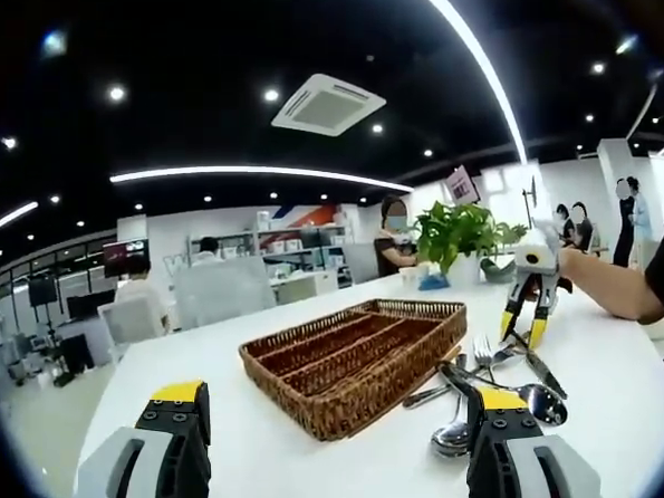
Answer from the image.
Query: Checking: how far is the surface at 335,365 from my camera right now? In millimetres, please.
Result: 282 mm.
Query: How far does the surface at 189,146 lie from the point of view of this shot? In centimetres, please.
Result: 239.5 cm.
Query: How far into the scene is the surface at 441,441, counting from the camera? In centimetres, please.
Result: 12.6 cm.
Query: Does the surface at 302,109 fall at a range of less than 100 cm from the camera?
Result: No.
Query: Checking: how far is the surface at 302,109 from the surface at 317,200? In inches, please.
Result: 119.8 in.
